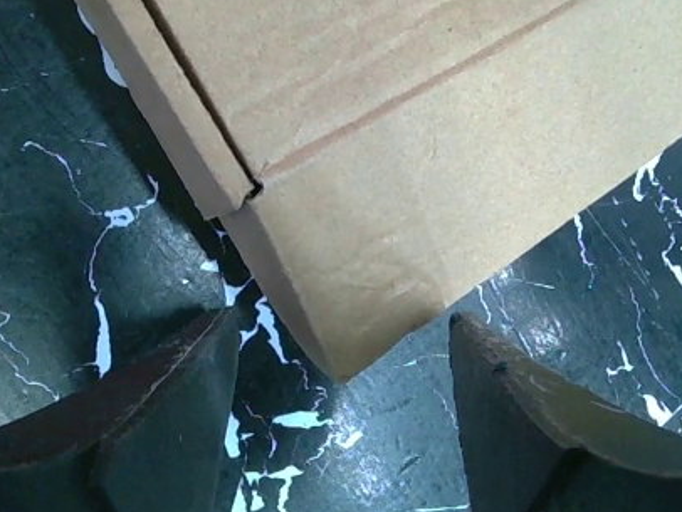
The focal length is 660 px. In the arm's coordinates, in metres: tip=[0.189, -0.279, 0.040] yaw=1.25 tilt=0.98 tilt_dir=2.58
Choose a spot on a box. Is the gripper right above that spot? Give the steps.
Box: pixel (397, 47)
Spot straight below the gripper: (340, 327)
Error right in the image ~ 0.003 m
Error up in the image ~ 0.057 m
Image right, in the arm's axes = (cos(yaw), sin(yaw)) = (cos(1.25), sin(1.25)) = (0.315, 0.949)
Image up, in the arm's axes = (-sin(yaw), cos(yaw)) = (-0.949, 0.315)
Move = error right * image right + error up * image up = 0.003 * (0.315, 0.949) + 0.057 * (-0.949, 0.315) = (-0.053, 0.021) m
Target = tip + move = (0.189, -0.279) + (-0.053, 0.021) = (0.136, -0.258) m
Length of the move = sqrt((-0.053)**2 + 0.021**2) = 0.057 m
Lined up (within 0.02 m)? 0.057 >= 0.02, so no
